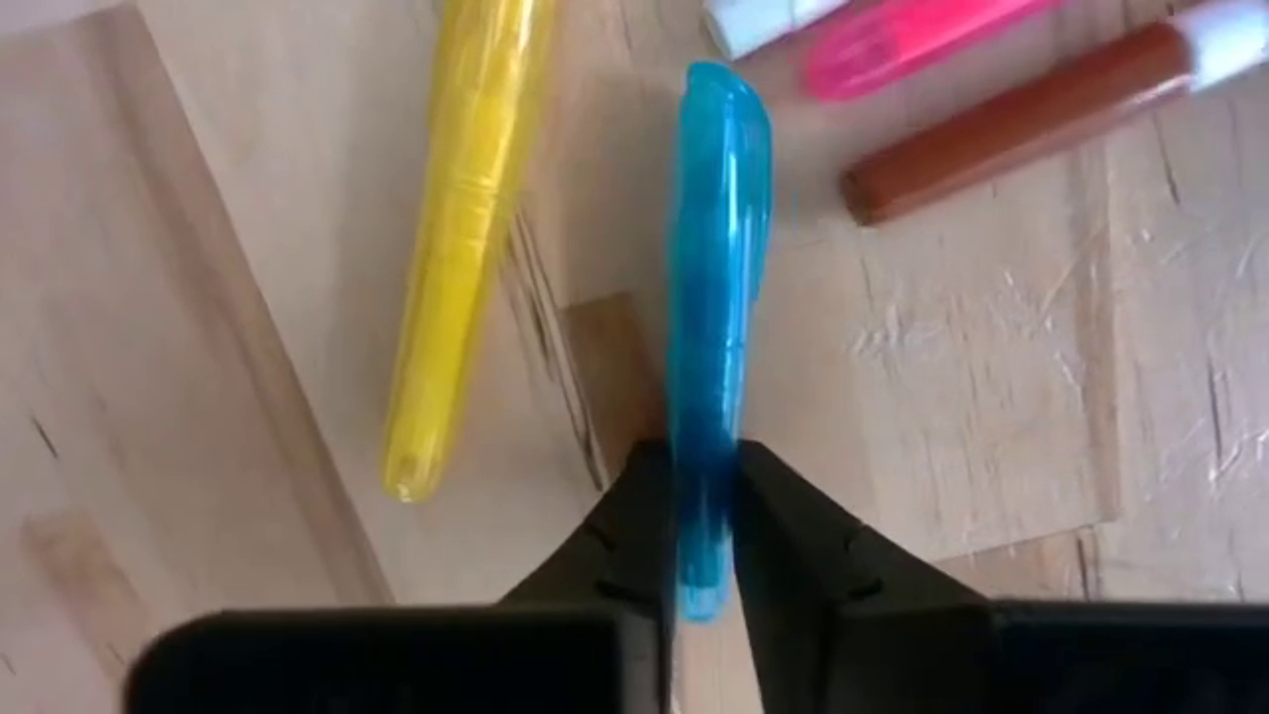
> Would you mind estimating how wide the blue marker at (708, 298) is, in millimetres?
10 mm.
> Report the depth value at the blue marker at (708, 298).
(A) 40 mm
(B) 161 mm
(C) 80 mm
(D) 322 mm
(C)
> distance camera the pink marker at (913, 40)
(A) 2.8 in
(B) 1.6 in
(A)
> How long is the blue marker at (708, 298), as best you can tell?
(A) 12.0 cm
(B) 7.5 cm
(B)
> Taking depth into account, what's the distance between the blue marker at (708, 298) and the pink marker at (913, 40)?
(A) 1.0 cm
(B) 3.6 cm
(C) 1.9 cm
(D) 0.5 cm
(B)
